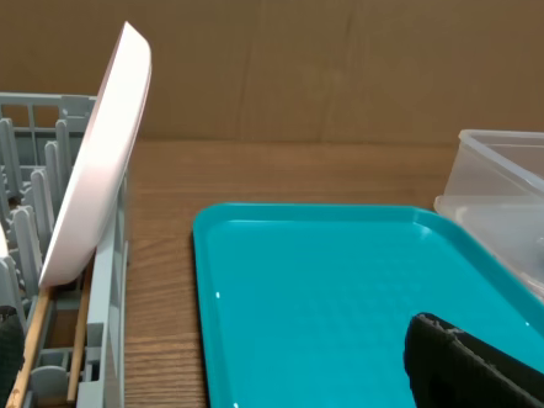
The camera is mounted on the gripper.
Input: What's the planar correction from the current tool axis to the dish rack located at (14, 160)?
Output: 20.7 centimetres to the left / 8.3 centimetres down.
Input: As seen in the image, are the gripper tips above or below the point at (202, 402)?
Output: Above.
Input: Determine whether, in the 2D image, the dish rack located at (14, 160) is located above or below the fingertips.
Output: Above.
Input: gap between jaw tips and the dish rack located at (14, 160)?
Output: 37.9 centimetres.
